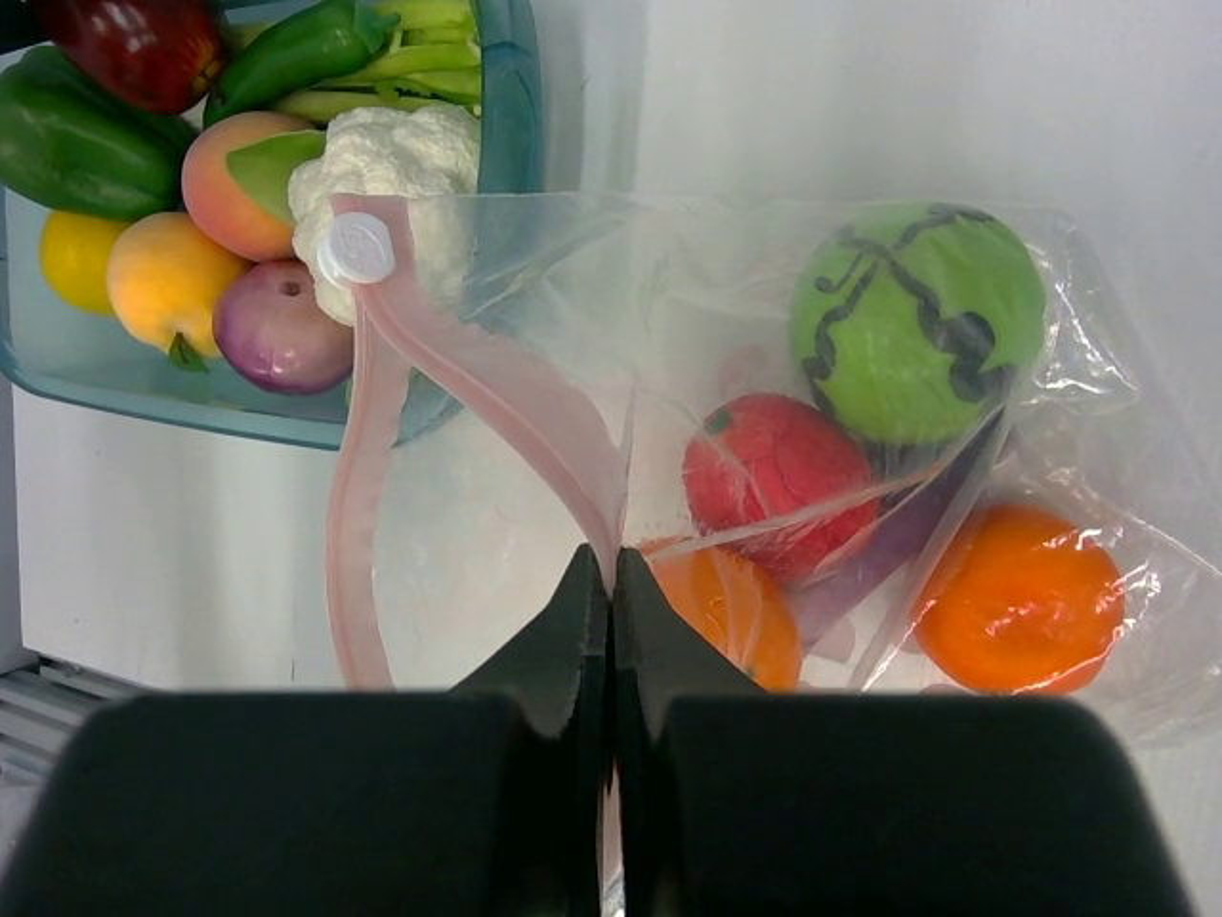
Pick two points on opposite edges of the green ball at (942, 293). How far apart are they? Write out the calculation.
True size ≈ 8.9 cm
Endpoints: (826, 403), (1011, 229)
Size in the image = √((1011 − 826)² + (403 − 229)²) = 254 px
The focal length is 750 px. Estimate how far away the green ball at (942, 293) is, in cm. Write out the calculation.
Distance from the camera = focal length × true size / size in the image = 750 × 8.9 / 254 = 26.3 cm
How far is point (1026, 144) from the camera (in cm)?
30.2
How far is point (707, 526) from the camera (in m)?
0.262
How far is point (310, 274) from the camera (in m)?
0.389
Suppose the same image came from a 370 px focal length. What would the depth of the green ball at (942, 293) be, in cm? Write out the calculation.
Distance from the camera = focal length × true size / size in the image = 370 × 8.9 / 254 = 13.0 cm
